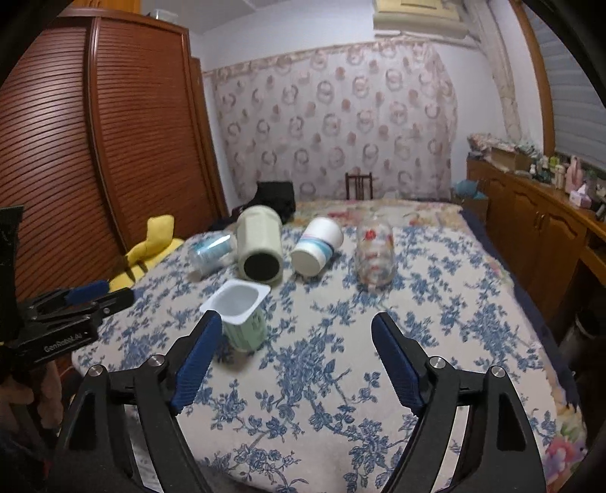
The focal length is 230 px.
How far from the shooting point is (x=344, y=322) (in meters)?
0.26

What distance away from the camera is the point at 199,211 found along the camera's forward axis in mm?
1283

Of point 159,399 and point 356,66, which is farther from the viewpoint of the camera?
point 356,66

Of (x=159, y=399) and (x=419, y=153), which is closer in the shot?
(x=159, y=399)

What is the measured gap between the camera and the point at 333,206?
1.44 meters

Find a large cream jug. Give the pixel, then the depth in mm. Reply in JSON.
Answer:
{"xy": [259, 247], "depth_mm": 325}

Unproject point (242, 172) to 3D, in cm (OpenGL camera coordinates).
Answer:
(-55.5, 80.3, -224.1)

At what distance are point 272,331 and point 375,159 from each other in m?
1.99

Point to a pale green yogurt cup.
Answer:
(242, 314)

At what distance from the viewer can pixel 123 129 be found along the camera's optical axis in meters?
0.69

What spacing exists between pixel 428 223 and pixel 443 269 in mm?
846

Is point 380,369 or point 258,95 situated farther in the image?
point 258,95

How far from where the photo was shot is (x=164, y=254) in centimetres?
72.6

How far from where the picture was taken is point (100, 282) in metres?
0.19

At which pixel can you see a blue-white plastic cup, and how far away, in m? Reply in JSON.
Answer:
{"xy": [210, 250], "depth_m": 0.390}

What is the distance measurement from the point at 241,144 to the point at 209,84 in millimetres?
791

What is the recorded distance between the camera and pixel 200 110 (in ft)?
3.96

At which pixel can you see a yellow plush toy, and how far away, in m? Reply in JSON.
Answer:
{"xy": [152, 247], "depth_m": 0.694}

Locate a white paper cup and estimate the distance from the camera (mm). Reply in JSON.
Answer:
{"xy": [318, 247], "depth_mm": 340}

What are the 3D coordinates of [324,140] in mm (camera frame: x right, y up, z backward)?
(244, 996, -1911)

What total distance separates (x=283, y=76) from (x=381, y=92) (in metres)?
0.89

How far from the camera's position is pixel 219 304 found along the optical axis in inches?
9.79
